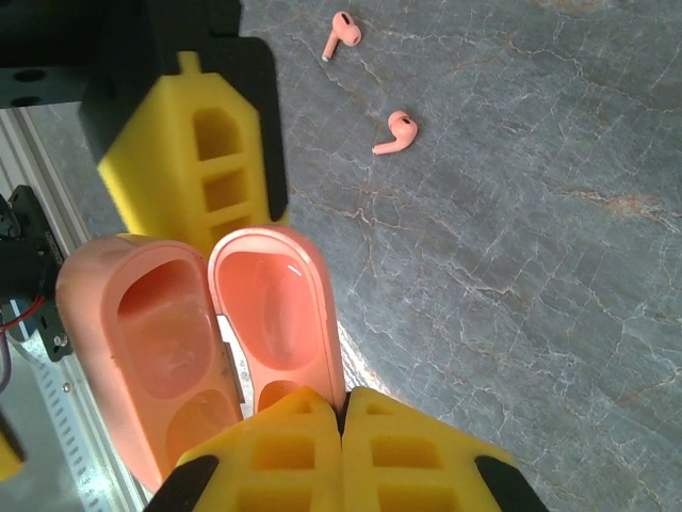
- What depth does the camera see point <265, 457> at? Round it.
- Depth: 7 centimeters.
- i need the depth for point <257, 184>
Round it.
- It's 9 centimeters away.
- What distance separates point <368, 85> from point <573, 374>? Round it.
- About 22 centimeters.
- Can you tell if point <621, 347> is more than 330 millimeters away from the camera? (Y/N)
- N
